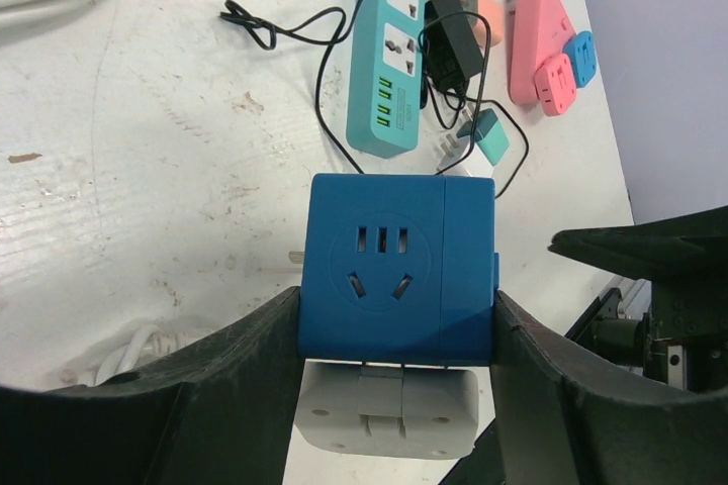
Does a 100 mm opening suffice to grasp the blue cube socket @ column 395, row 267 across its width?
A) Yes
B) No
A
dist the blue cube socket @ column 395, row 267 to the white plug block @ column 385, row 414?
A) 21 mm
B) 45 mm
B
